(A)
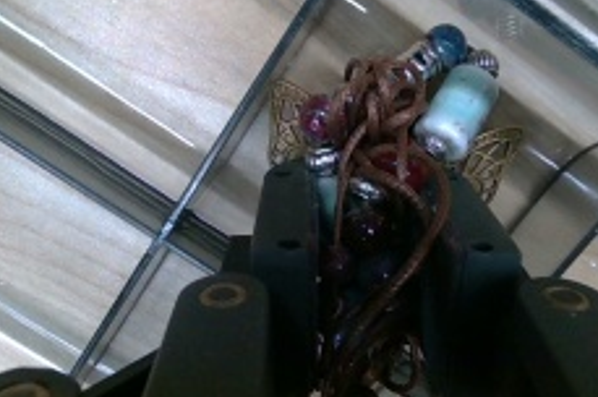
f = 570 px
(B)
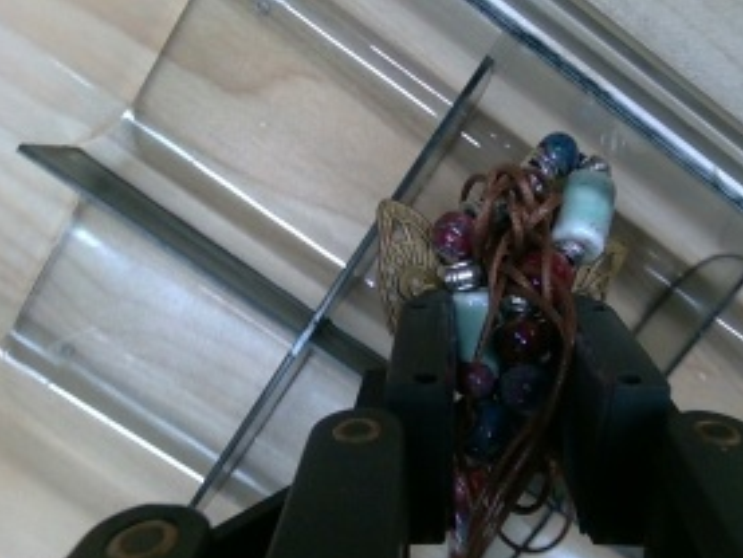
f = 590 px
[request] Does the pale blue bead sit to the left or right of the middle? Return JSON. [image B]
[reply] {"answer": "right"}
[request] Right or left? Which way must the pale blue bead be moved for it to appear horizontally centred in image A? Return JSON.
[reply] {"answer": "left"}
